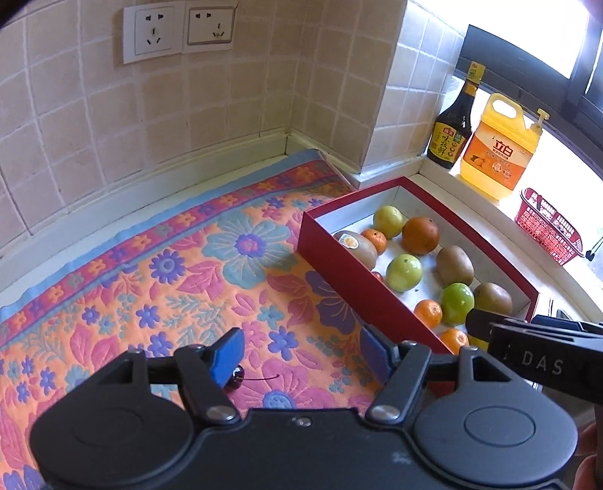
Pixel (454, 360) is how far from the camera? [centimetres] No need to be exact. 9 cm
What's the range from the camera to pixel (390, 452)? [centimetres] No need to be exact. 5 cm
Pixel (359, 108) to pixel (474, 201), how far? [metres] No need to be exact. 0.35 m
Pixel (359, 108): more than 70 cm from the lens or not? no
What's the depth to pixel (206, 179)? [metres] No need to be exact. 0.47 m
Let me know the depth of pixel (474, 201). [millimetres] 539 mm
